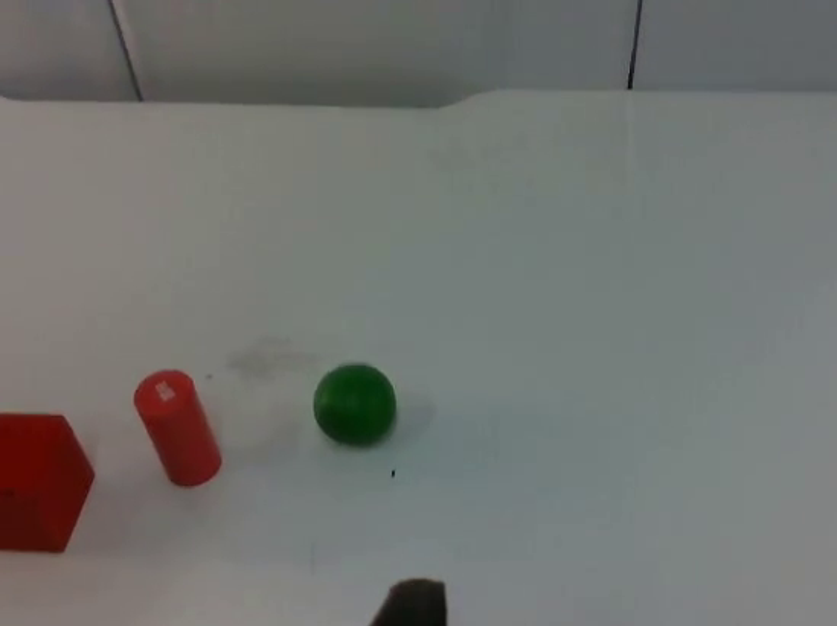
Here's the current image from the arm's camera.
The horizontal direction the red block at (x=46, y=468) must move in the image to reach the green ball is right.
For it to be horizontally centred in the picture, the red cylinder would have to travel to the right.
